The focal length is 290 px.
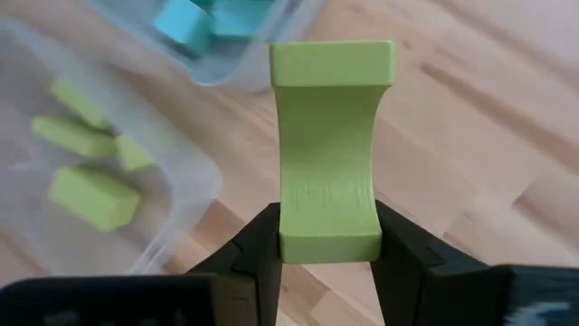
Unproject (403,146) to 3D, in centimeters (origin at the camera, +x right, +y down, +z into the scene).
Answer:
(8.3, -1.3, 22.4)

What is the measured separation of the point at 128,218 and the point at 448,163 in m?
0.27

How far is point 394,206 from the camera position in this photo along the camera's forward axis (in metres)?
0.23

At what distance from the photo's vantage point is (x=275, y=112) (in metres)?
0.24

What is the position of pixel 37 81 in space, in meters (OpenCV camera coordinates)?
(-0.252, -0.081, 0.284)

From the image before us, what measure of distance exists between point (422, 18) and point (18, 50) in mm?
373

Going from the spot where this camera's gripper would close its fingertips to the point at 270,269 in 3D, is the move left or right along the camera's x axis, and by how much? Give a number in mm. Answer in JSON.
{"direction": "left", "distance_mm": 17}

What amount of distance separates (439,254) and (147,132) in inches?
10.38

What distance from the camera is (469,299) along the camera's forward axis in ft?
0.16

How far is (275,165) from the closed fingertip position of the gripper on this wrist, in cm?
13.9

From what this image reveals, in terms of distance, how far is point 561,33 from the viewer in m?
0.20

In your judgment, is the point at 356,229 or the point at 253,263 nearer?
the point at 253,263

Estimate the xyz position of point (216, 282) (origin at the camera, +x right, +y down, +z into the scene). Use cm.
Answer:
(-1.0, 1.6, 3.9)

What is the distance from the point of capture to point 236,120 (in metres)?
0.25

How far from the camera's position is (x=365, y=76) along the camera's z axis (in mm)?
72

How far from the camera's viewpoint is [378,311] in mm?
236

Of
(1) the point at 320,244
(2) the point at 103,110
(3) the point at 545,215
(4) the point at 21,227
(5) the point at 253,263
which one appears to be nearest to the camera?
(5) the point at 253,263

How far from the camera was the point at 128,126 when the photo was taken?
26.8cm

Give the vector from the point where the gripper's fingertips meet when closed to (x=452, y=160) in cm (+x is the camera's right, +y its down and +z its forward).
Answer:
(10.6, -2.1, 10.8)

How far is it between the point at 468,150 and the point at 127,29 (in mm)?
300

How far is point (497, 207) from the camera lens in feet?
0.70

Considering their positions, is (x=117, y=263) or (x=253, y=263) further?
(x=117, y=263)

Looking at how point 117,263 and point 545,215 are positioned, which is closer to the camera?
point 545,215

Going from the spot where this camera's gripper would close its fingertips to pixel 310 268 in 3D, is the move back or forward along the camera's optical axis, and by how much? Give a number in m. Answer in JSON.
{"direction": "forward", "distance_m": 0.135}

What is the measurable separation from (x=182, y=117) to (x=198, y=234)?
0.346 ft

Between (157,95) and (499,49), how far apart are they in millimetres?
274

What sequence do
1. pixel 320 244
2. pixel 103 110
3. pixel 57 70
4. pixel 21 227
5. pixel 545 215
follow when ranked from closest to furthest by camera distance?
pixel 320 244 → pixel 545 215 → pixel 103 110 → pixel 57 70 → pixel 21 227
